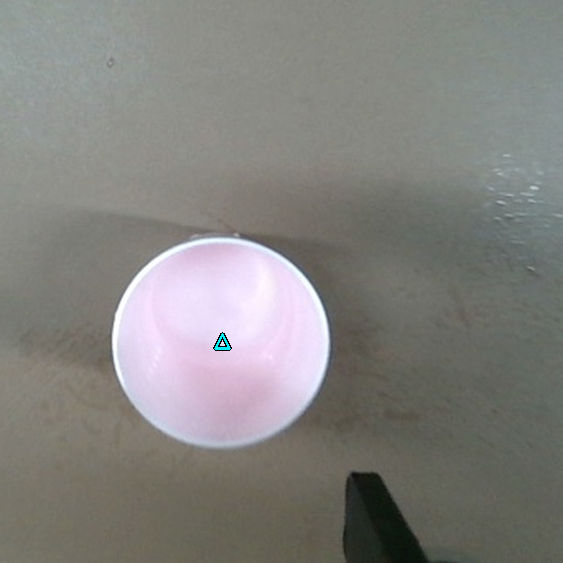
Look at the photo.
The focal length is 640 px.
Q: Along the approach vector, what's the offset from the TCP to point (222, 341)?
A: About 146 mm, forward only.
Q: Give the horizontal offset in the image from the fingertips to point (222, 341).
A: For point (222, 341): 21 mm to the right.
